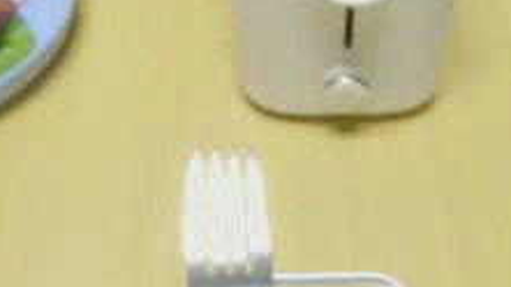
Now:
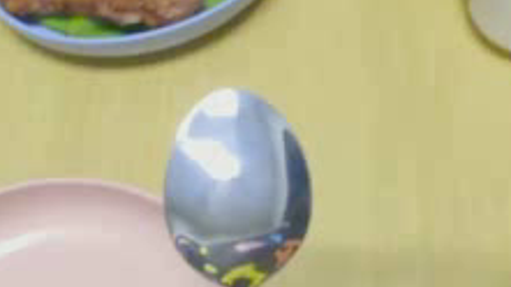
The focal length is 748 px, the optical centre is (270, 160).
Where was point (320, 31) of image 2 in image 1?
[100, 100]
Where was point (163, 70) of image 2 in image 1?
out of view
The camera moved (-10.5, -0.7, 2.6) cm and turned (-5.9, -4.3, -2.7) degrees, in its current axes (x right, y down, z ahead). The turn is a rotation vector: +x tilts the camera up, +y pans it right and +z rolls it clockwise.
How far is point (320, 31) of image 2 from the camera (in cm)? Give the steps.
In image 1: (100, 100)
Lens distortion: too large to triangulate
Estimated depth ≈ 44.7 cm
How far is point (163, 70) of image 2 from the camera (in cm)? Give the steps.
In image 1: out of view, so can't triangulate
Estimated depth ≈ 43.1 cm
